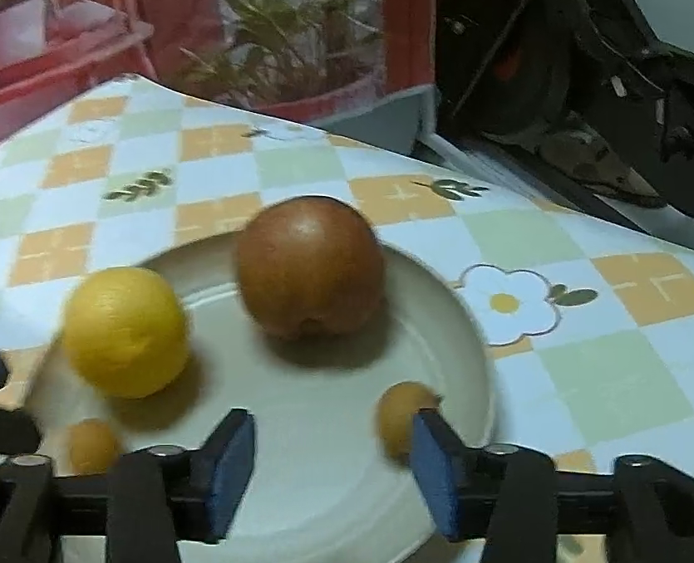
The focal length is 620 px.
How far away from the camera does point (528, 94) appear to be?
3.459ft

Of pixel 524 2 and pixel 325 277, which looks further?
pixel 524 2

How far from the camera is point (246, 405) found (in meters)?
0.253

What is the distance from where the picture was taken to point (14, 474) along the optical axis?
8.0 centimetres

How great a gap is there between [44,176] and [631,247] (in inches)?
16.06

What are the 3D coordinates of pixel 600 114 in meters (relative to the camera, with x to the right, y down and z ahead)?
(0.428, -0.280, 0.959)

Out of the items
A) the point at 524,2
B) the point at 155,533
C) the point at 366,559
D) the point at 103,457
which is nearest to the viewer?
the point at 155,533

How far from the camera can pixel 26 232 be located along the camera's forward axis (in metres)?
0.375

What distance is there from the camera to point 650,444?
8.73 inches

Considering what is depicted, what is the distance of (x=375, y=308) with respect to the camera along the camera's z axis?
262 millimetres

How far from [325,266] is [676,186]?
79.4cm

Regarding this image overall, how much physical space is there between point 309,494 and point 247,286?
0.291 ft

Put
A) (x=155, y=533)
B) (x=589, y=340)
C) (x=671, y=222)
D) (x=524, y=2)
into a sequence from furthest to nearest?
(x=671, y=222) → (x=524, y=2) → (x=589, y=340) → (x=155, y=533)

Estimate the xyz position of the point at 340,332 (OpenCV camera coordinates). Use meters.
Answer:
(-0.003, 0.021, 0.260)

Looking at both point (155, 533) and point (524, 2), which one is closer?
point (155, 533)

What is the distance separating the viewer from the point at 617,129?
0.928 meters

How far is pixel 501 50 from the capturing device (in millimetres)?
1049

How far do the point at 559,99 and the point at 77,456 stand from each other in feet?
3.252

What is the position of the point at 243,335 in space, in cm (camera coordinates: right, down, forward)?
(-4.7, 2.5, 28.0)

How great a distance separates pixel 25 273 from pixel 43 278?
1.7cm

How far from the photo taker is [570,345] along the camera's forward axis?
266 mm

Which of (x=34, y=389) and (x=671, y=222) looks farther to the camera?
(x=671, y=222)

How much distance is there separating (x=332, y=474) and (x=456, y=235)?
16.1cm
